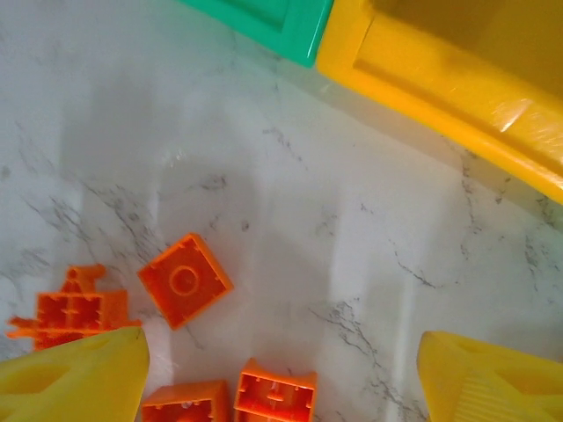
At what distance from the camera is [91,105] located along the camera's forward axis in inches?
7.21

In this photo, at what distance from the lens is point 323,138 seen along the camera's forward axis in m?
0.167

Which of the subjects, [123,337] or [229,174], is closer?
[123,337]

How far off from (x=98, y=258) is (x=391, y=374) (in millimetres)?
150

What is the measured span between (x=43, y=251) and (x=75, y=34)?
0.119 metres

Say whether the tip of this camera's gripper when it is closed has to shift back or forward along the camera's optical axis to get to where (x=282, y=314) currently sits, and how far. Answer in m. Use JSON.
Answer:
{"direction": "forward", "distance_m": 0.066}

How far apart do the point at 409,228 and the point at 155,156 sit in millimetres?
129

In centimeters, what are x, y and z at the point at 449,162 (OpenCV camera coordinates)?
(7.8, -2.4, 15.9)

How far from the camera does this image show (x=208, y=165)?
0.172 m

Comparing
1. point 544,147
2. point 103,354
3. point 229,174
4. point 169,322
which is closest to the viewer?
point 103,354

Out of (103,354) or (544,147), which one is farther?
(544,147)

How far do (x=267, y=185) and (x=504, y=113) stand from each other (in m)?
0.099

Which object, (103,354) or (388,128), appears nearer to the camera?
(103,354)

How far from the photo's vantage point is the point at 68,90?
18.6 centimetres

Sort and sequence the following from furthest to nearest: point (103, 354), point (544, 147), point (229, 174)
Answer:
point (229, 174) → point (544, 147) → point (103, 354)

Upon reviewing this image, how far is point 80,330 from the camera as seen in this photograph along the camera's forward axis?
14.5 centimetres

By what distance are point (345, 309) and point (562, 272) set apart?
0.310 feet

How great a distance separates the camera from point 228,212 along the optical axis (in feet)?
0.551

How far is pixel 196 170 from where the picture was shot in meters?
0.172

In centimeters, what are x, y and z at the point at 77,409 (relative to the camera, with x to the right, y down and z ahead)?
(-3.8, 3.6, 6.4)

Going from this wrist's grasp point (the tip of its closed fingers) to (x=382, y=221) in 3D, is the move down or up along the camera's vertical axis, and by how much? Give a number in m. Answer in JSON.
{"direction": "up", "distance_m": 0.033}

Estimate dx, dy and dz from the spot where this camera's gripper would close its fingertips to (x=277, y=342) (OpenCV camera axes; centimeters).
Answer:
(-0.2, 2.3, 6.5)

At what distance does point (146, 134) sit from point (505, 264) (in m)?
0.181

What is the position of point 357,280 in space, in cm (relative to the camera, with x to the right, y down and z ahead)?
(3.5, 3.0, 15.7)

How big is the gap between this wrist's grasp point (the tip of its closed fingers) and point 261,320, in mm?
69

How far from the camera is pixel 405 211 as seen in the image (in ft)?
0.520

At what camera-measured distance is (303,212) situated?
164 mm
